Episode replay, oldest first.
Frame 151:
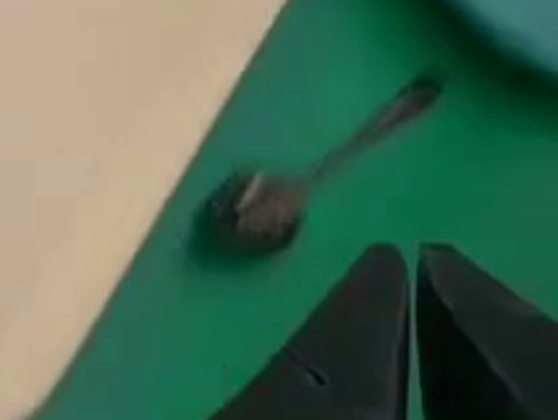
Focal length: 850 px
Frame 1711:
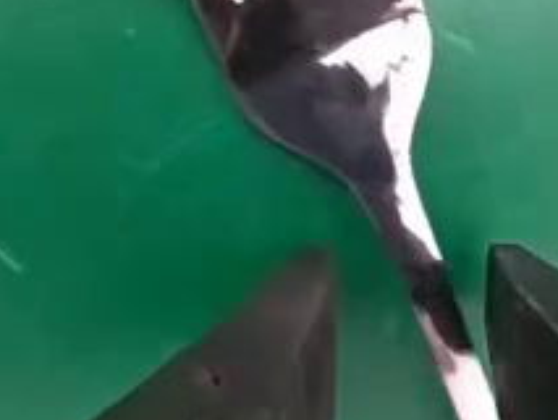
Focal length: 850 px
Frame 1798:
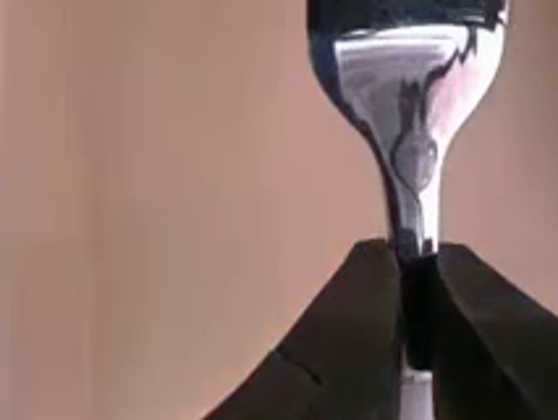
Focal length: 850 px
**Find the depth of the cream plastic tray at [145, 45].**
Estimated at 15.4 cm.

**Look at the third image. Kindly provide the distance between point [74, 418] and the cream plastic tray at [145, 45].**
Best guess: 7.0 cm.

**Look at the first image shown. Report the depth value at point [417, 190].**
44.8 cm, roughly.

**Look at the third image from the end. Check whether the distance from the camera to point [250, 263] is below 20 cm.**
No.

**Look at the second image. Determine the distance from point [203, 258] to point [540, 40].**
About 6.0 cm.

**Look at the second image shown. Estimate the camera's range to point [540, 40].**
The depth is 11.8 cm.

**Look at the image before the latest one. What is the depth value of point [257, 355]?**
7.5 cm.

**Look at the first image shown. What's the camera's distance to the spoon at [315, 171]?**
42.3 cm from the camera.

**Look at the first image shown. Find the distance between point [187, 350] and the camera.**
36.4 cm, roughly.

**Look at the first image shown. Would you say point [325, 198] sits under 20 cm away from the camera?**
No.

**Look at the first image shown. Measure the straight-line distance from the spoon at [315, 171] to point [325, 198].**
approx 1.4 cm

